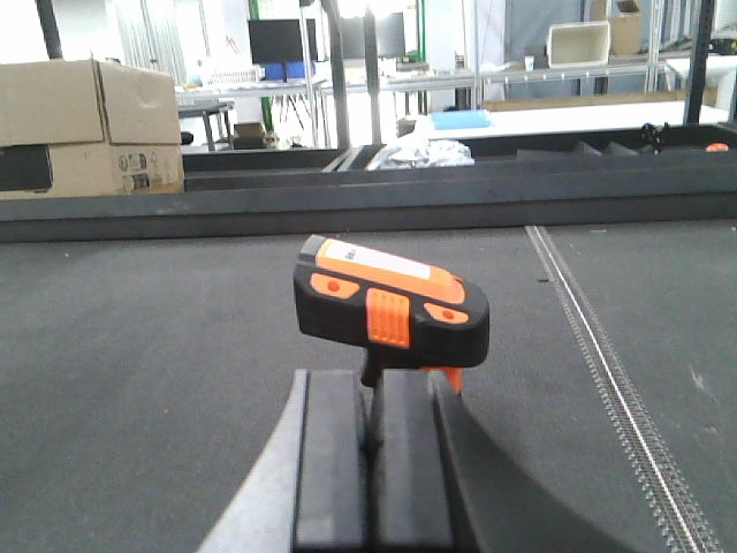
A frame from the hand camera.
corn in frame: No
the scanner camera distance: 280 millimeters
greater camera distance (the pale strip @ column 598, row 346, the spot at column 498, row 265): The spot at column 498, row 265
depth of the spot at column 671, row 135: 1697 millimeters
